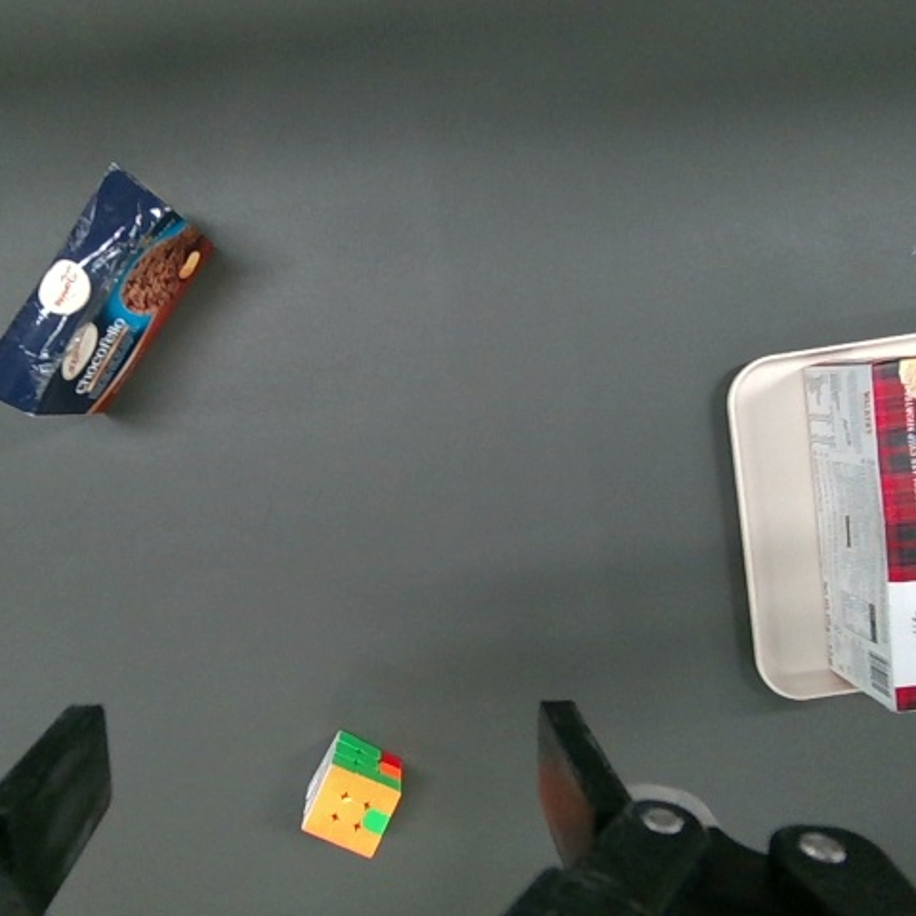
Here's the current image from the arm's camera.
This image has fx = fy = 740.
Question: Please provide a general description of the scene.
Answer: A dark grey surface holds a blue and brown package labelled "chocofello" at the upper left and a colourful puzzle cube near the bottom. At the right edge, a pale tray contains a box with a red plaid pattern and is only partly in view. Dark gripper fingers are visible along the lower edge of the image.

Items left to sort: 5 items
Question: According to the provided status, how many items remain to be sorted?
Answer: There are 5 items left to sort.

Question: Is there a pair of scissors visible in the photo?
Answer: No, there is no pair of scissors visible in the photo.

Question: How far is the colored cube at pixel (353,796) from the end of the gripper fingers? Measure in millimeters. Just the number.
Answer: 402

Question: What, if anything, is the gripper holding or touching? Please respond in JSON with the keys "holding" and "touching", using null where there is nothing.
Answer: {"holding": null, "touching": null}

